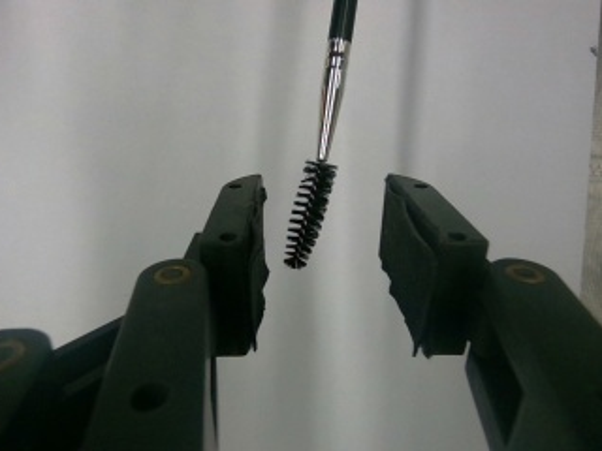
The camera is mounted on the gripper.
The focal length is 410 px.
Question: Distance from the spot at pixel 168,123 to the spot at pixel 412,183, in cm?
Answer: 11.1 centimeters

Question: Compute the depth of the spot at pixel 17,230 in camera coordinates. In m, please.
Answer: 0.174 meters

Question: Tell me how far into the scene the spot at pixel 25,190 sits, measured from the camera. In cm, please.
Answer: 17.3 centimeters

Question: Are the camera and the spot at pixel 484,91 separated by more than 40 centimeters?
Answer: No

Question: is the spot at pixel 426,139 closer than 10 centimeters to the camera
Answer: No

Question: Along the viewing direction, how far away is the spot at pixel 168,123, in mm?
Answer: 169 millimeters

